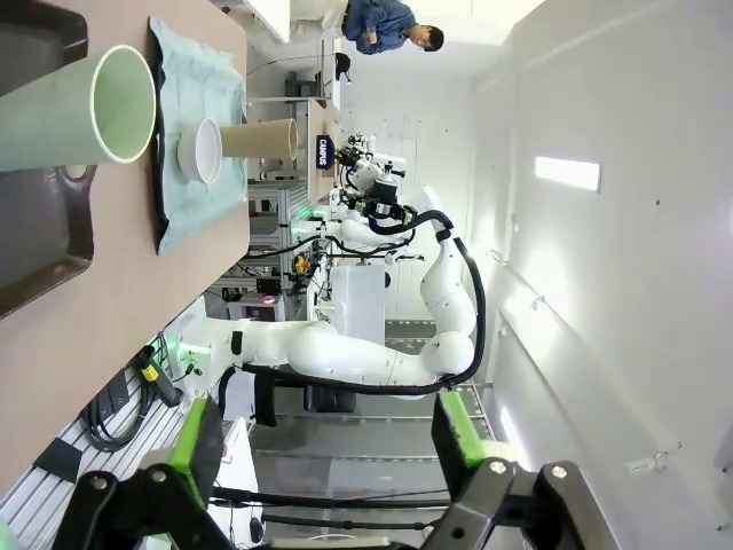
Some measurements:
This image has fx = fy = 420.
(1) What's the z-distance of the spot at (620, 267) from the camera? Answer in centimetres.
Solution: Approximately 218.8cm
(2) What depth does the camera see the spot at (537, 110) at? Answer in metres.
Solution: Approximately 3.301m
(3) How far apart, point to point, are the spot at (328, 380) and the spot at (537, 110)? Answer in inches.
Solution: Approximately 134.5in
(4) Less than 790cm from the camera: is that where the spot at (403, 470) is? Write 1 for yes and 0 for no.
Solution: 1
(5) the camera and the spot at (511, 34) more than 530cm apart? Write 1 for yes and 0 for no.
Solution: 0
